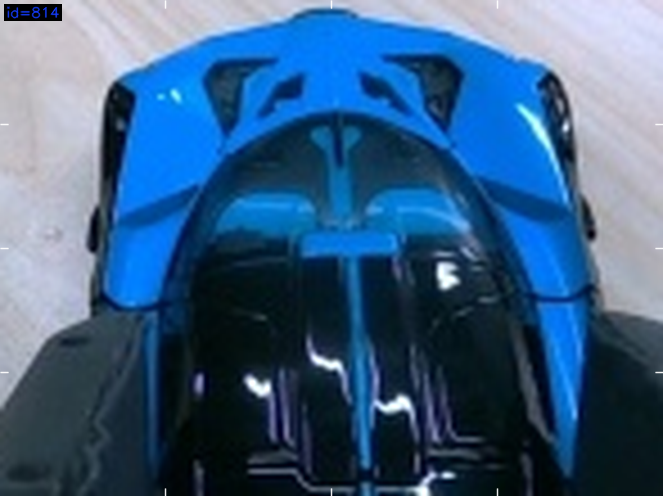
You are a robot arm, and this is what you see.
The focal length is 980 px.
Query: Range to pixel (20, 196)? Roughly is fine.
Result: Approximately 16 centimeters.
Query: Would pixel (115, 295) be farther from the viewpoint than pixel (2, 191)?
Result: nope
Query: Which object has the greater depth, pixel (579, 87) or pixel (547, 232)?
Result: Looks like pixel (579, 87).
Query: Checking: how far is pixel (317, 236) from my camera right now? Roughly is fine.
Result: It's roughly 10 centimeters from the lens.
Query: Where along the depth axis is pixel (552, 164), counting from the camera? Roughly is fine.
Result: That's 13 centimeters.
